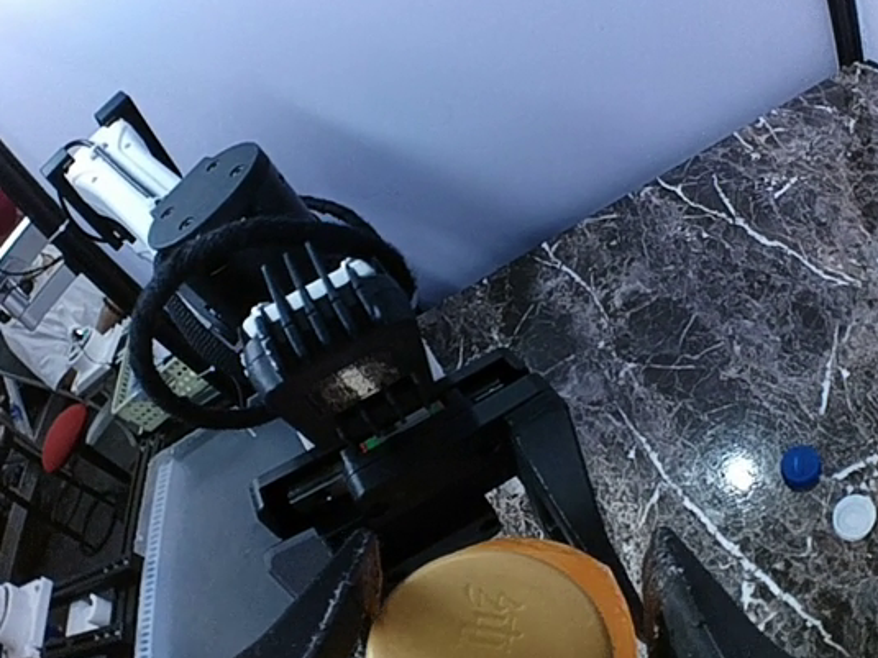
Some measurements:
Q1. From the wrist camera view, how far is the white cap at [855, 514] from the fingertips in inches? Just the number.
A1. 13.5

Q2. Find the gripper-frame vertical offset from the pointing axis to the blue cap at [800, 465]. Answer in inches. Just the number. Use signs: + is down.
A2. 7.6

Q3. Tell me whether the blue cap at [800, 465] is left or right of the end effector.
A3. right

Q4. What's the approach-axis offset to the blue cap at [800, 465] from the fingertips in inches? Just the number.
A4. 7.8

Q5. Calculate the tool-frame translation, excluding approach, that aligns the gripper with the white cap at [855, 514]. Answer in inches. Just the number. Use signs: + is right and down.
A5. 9.3, 7.8

